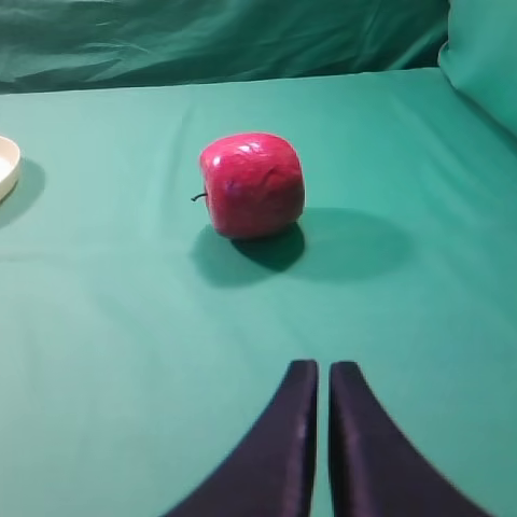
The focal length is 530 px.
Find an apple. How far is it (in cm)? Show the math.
Pixel: (253, 194)
Endpoints: (249, 133), (249, 238)
Apparent span = 238 - 133 = 105 px
Actual span ~ 7.5 cm
Distance = focal length * actual span / apparent span = 530 * 7.5 / 105 = 37.9 cm
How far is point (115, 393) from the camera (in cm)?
29.3
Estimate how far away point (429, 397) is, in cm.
28.1
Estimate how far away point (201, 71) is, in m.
0.709
